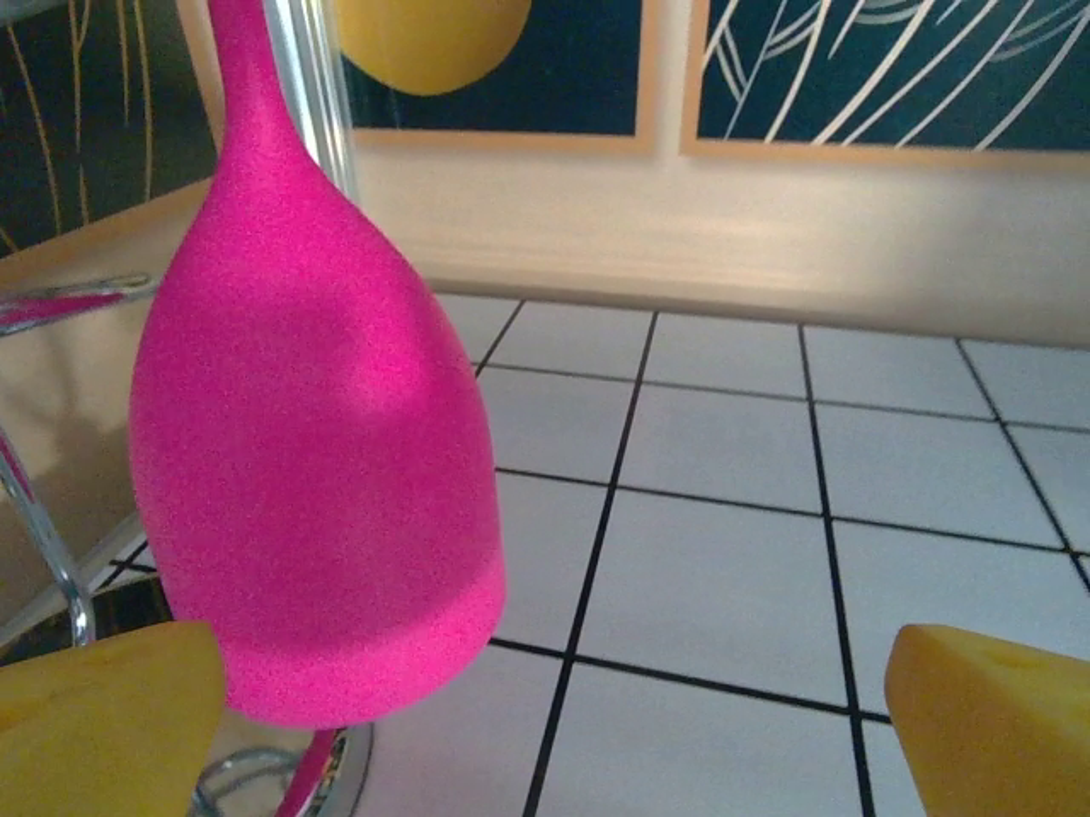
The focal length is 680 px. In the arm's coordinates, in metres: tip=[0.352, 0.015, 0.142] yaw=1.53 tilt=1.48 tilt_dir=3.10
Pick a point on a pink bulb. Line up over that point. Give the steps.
Pink bulb: at (315, 428)
Where the gripper would land: below the image
Offset right in the image: about -0.042 m
Offset up in the image: about 0.036 m
Image right, in the arm's axes = (cos(yaw), sin(yaw)) = (cos(1.53), sin(1.53)) = (0.041, 0.999)
Image up, in the arm's axes = (-sin(yaw), cos(yaw)) = (-0.999, 0.041)
Move = offset right * image right + offset up * image up = -0.042 * (0.041, 0.999) + 0.036 * (-0.999, 0.041) = (-0.038, -0.040) m
Target = tip + move = (0.352, 0.015) + (-0.038, -0.040) = (0.314, -0.025) m
Length of the move = sqrt((-0.038)^2 + (-0.040)^2) = 0.055 m
Lined up already (within 0.02 m)? 0.055 >= 0.02, so no
